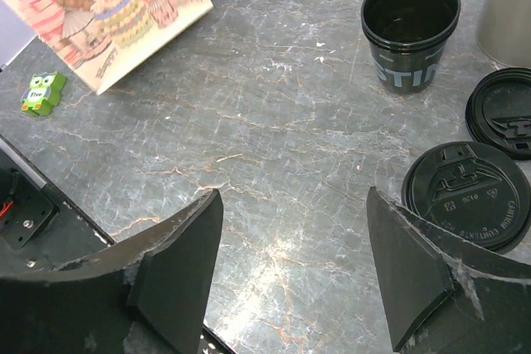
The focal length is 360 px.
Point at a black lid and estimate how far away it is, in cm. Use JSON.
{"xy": [520, 107], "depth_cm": 34.8}
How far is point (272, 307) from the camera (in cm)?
35.3
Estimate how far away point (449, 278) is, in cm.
7.0
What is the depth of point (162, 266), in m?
0.08
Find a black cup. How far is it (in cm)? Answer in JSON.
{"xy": [411, 4], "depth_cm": 36.0}
